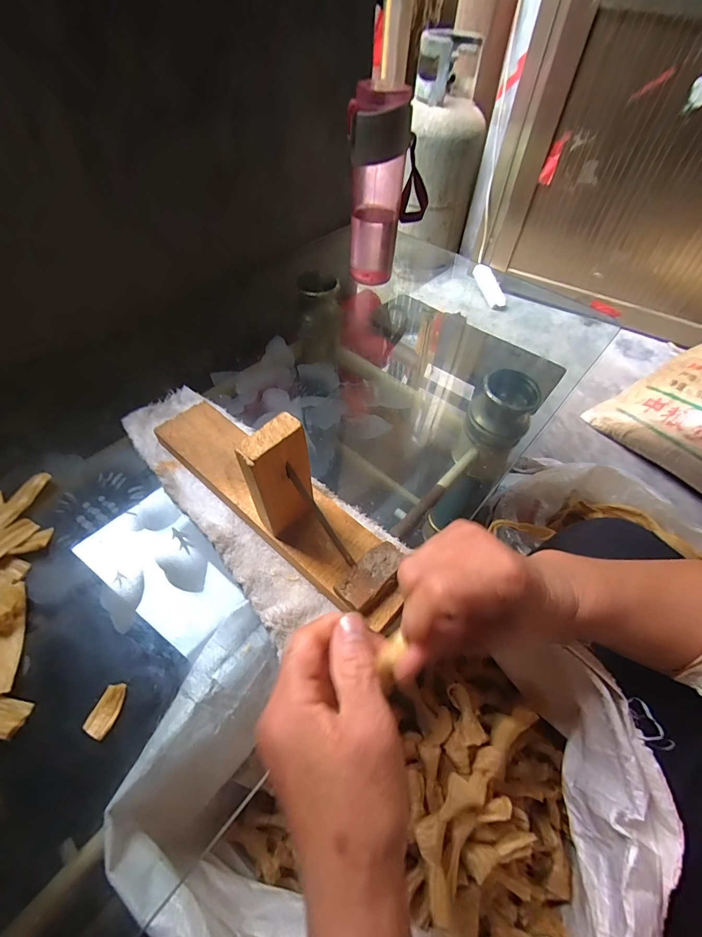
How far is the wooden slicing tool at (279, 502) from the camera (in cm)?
31.4
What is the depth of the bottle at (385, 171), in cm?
54.0
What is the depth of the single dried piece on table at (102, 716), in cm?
25.9
